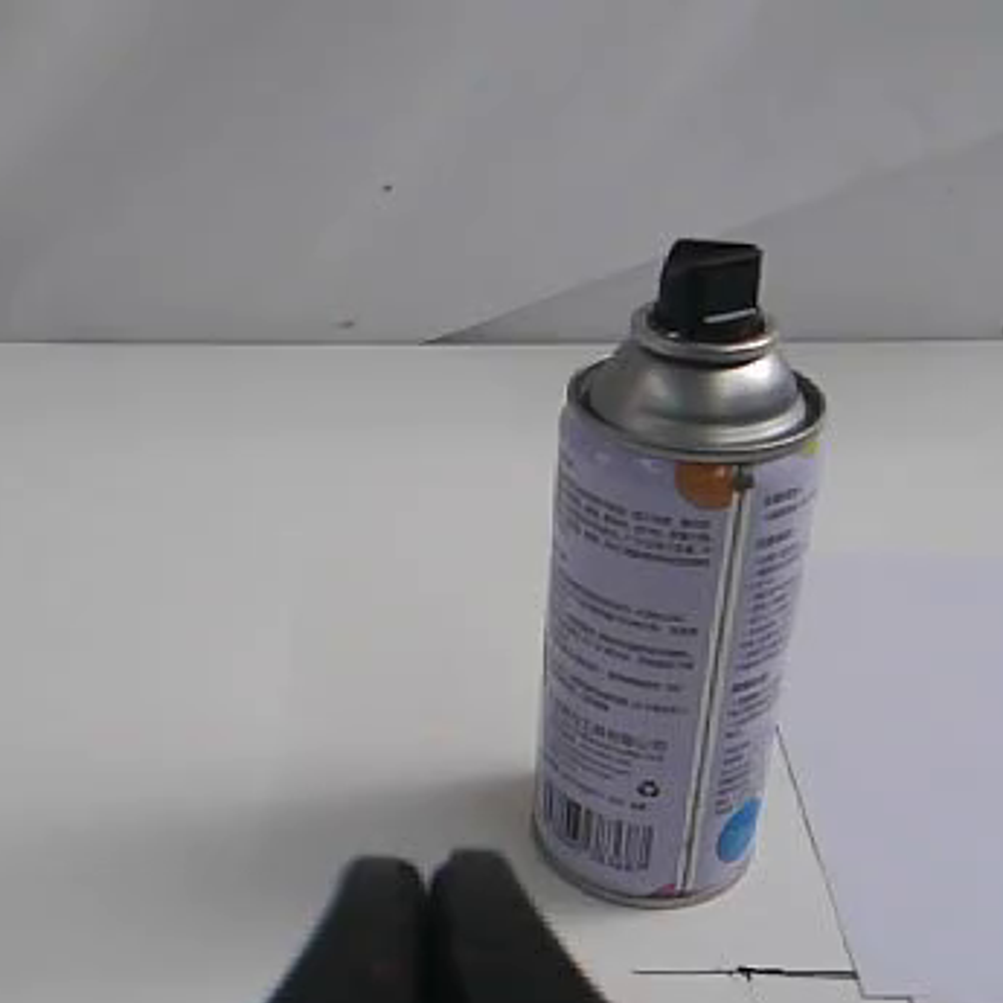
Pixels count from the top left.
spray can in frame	Yes
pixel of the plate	Not visible
